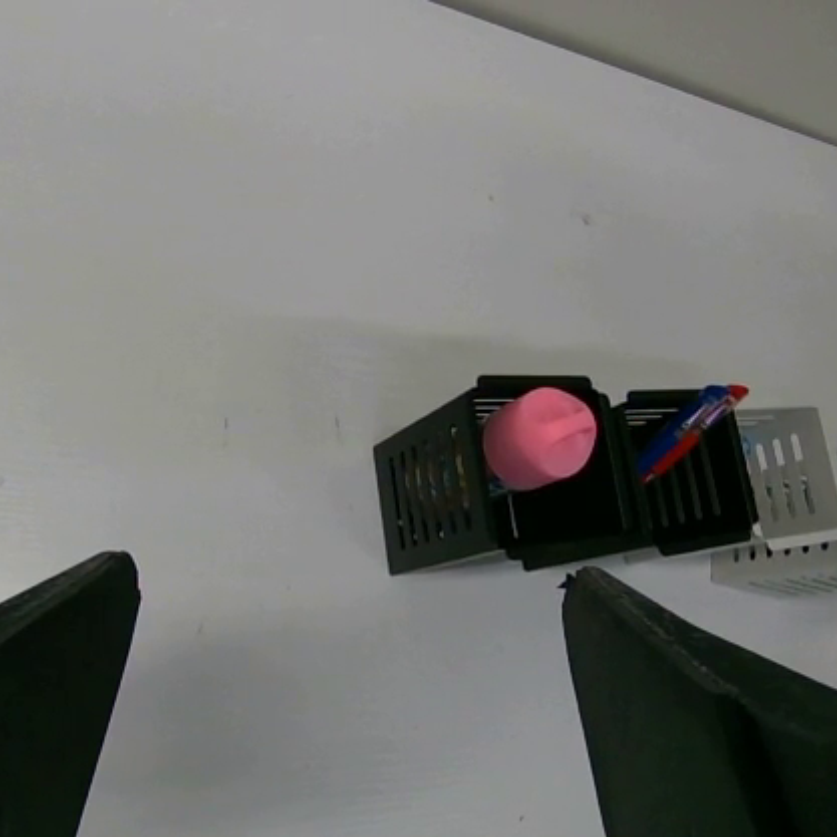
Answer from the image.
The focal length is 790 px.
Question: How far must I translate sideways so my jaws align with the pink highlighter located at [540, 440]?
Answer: It comes to 0.075 metres to the right.

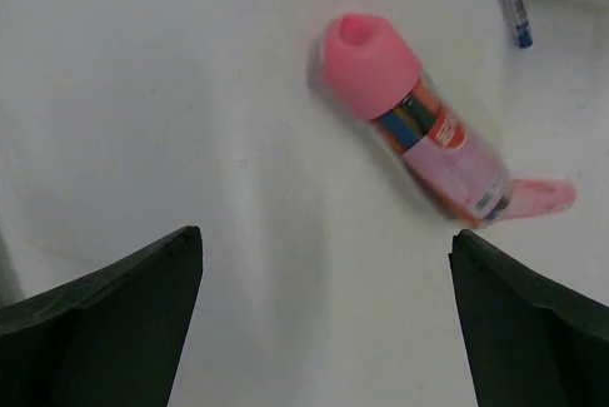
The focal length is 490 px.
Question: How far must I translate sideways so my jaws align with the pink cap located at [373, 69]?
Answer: It comes to 0.018 metres to the right.

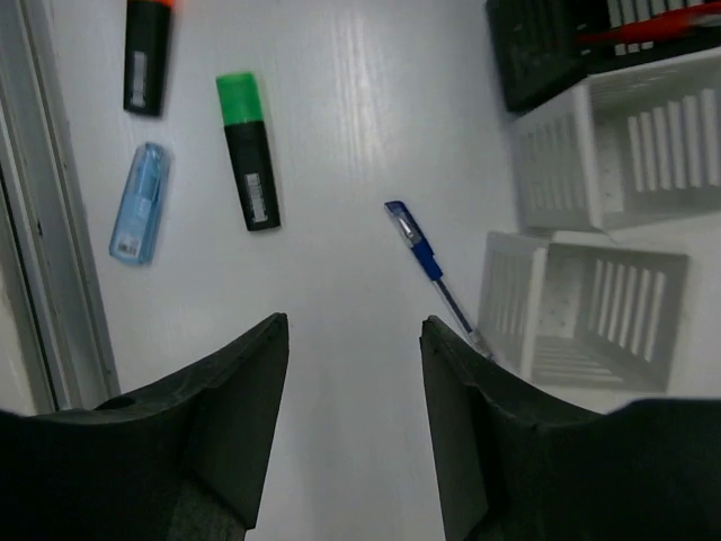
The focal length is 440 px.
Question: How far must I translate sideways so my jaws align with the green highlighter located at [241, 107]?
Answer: It comes to 0.081 metres to the left.

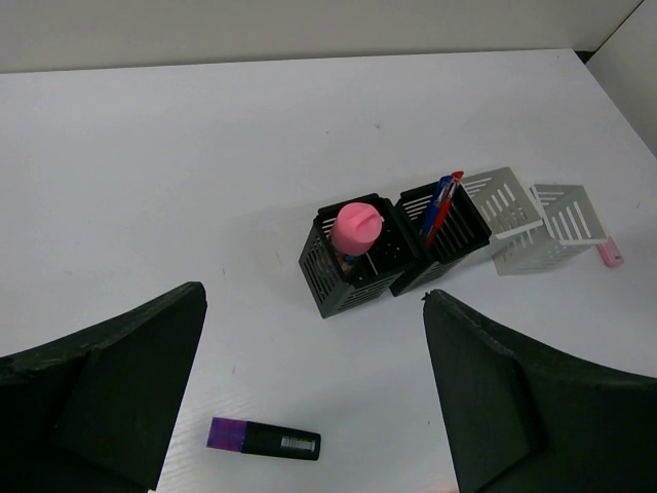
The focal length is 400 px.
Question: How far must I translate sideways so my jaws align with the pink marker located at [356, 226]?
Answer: It comes to 0.029 metres to the right.

